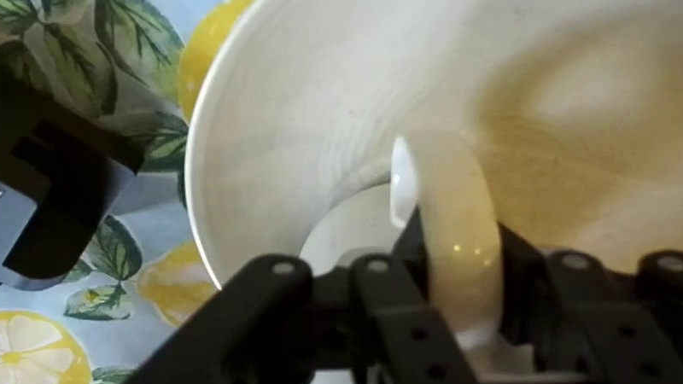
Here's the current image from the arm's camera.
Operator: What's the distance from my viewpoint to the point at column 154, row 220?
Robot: ~26.1 cm
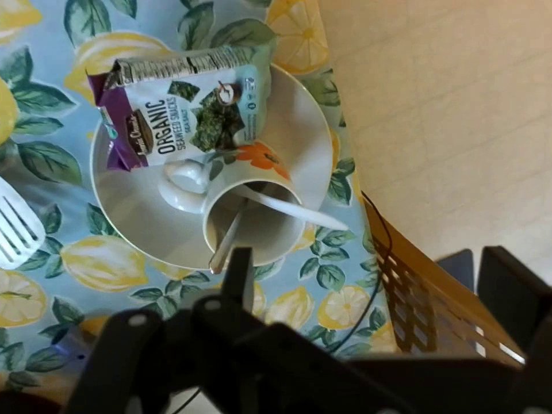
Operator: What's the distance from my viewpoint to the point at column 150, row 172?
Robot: ~40.0 cm
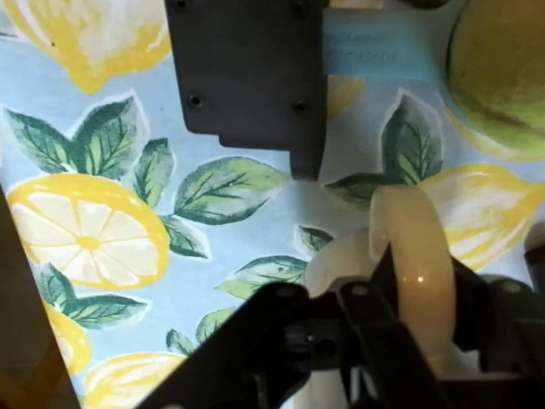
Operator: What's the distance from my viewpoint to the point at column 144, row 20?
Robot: ~19.8 cm
